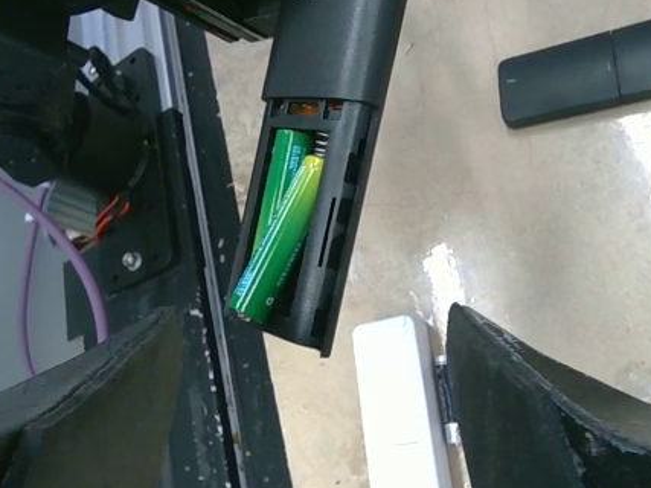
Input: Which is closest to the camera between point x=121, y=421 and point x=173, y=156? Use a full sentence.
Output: Comparing point x=121, y=421 and point x=173, y=156, the smaller distance from the camera belongs to point x=121, y=421.
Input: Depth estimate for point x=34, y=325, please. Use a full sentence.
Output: In camera coordinates, point x=34, y=325 has a depth of 47.1 cm.
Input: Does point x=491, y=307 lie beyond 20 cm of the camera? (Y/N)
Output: Y
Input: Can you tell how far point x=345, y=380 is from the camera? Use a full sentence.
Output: The estimated depth of point x=345, y=380 from the camera is 33.0 cm.
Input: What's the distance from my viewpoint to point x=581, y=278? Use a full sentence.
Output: Seen from the camera, point x=581, y=278 lies at a depth of 28.2 cm.
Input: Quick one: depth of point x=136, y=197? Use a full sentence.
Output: Along the camera's viewing axis, point x=136, y=197 is 43.7 cm out.
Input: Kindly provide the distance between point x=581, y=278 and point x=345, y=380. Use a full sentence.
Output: The direct distance between point x=581, y=278 and point x=345, y=380 works out to 13.3 cm.
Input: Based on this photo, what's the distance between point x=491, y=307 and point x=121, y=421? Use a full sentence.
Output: Measured point to point, point x=491, y=307 and point x=121, y=421 are 23.1 cm apart.
